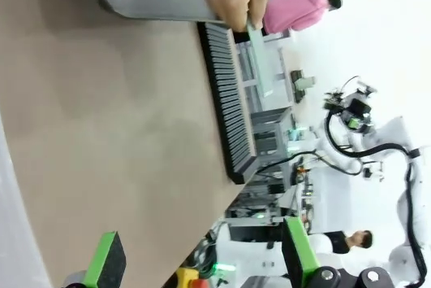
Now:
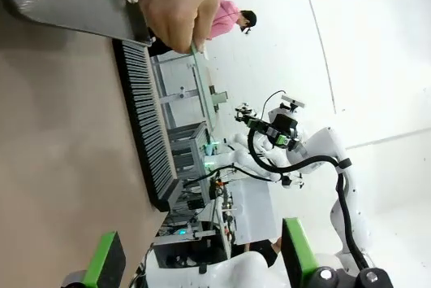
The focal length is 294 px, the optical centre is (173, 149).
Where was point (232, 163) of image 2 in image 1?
[314, 150]
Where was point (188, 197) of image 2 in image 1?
[269, 181]
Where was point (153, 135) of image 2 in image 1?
[234, 112]
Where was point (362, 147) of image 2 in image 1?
out of view
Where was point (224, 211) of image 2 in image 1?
[303, 198]
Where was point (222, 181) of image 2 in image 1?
[305, 168]
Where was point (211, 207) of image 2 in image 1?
[291, 193]
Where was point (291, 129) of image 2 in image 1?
[365, 115]
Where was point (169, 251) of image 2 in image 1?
[245, 234]
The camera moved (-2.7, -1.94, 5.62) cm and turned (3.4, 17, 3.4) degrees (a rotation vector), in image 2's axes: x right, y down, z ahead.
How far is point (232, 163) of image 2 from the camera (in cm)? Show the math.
Same point in image 1: (314, 150)
Lens distortion: too large to triangulate
Depth by eye ≈ 272.5 cm
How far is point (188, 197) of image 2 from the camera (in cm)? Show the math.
Same point in image 1: (269, 181)
Lens distortion: too large to triangulate
Depth by eye ≈ 277.0 cm
